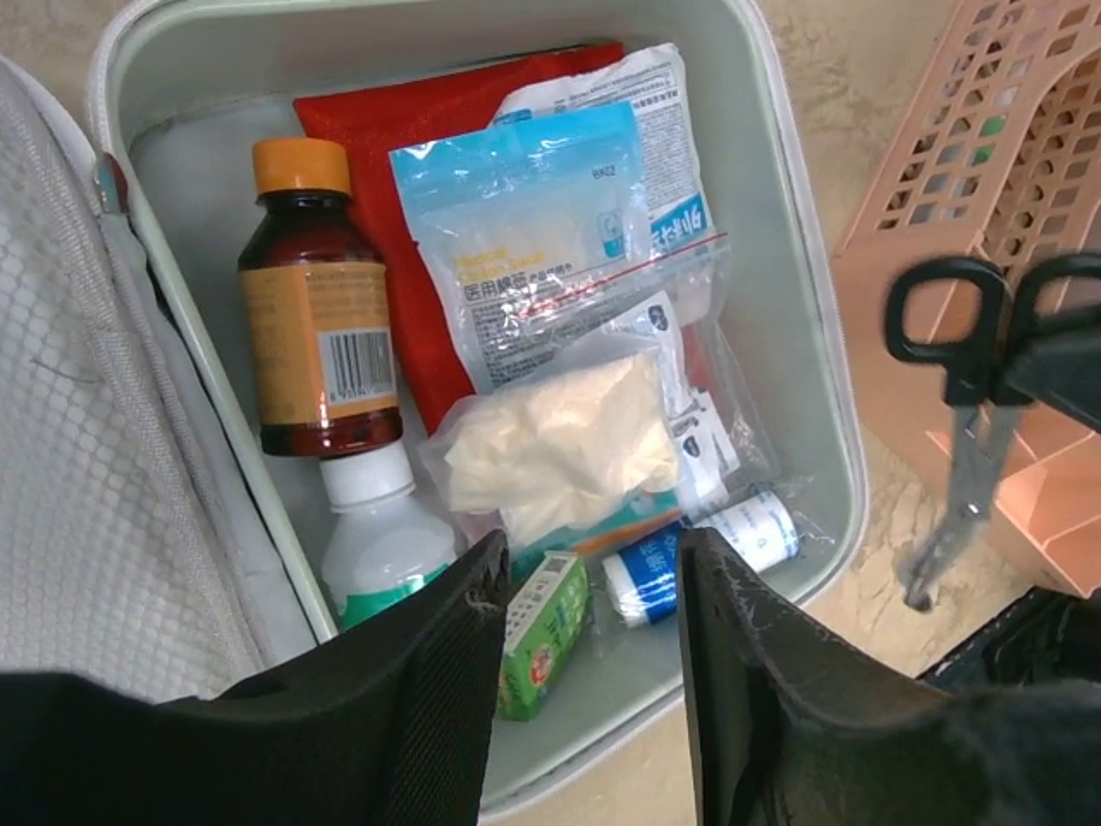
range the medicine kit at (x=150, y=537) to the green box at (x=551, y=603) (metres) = 0.14
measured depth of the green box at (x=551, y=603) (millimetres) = 279
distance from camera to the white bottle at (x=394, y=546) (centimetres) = 25
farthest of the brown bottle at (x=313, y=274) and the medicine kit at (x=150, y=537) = brown bottle
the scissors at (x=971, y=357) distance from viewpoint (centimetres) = 20
